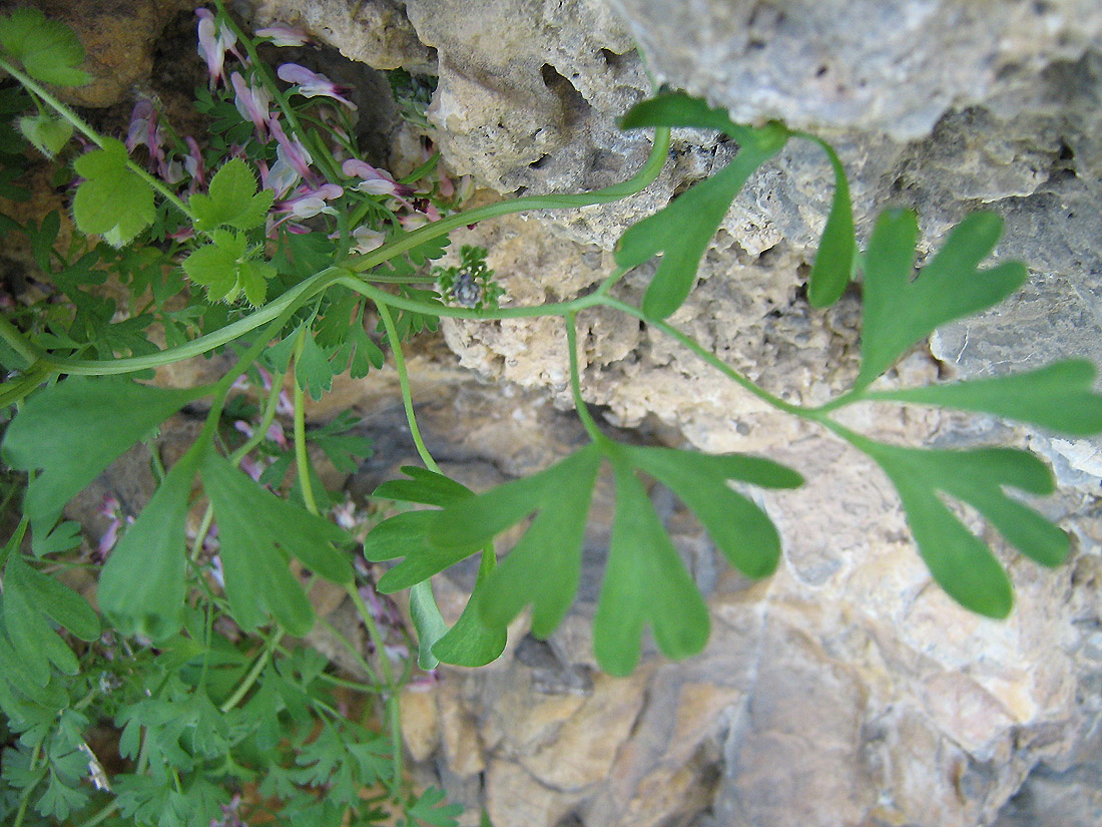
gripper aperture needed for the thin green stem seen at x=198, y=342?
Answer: 2 mm
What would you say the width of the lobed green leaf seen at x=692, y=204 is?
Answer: 16 mm
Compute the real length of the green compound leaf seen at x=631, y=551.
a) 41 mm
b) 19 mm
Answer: a) 41 mm
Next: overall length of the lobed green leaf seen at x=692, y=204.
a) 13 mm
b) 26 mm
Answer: b) 26 mm
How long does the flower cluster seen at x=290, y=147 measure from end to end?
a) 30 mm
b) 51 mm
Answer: b) 51 mm
